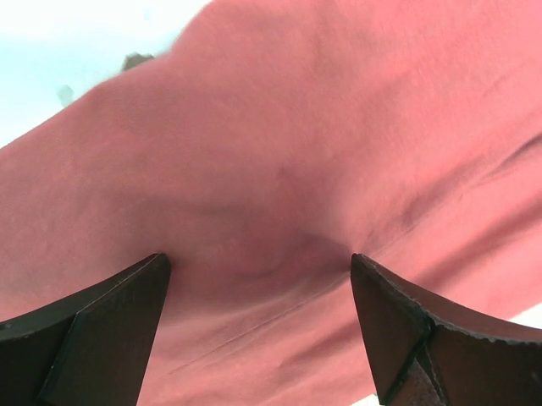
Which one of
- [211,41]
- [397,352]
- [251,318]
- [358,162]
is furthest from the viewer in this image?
[251,318]

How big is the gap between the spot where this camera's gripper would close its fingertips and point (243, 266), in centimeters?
0.8

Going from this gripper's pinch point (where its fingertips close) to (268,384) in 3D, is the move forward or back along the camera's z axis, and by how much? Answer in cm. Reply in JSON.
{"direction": "forward", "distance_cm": 4.3}

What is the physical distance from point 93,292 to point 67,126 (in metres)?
0.062

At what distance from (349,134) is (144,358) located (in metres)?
0.119

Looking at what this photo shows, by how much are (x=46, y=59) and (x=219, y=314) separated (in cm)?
12.4

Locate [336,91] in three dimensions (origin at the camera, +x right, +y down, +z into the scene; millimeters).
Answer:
(24, -46, 133)

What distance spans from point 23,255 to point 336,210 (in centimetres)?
13.0

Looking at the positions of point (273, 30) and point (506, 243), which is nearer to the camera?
point (273, 30)

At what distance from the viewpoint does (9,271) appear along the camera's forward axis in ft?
0.424

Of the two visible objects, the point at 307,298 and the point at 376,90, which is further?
the point at 307,298

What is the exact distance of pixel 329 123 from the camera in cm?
13.7

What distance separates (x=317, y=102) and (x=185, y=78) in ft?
0.169

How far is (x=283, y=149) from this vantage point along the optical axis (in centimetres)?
13.8

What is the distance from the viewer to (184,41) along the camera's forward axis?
0.380ft

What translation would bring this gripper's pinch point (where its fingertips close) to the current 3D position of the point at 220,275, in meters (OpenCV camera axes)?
(-0.017, 0.007, 0.003)

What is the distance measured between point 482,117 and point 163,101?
0.438 feet

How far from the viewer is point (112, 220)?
133mm

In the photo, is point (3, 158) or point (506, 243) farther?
point (506, 243)

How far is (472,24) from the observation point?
5.08 inches

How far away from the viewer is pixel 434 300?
0.299 feet

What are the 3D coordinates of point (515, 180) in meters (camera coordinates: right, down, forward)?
(0.120, -0.013, 0.164)

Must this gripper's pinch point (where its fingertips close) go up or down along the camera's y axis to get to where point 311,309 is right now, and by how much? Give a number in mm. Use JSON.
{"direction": "down", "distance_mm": 30}

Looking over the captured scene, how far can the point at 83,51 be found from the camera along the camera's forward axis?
0.369 feet

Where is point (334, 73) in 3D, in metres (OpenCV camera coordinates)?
(0.023, -0.052, 0.130)

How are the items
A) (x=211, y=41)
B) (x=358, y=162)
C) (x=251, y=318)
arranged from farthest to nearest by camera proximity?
(x=251, y=318)
(x=358, y=162)
(x=211, y=41)

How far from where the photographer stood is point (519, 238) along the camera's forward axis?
7.02 inches
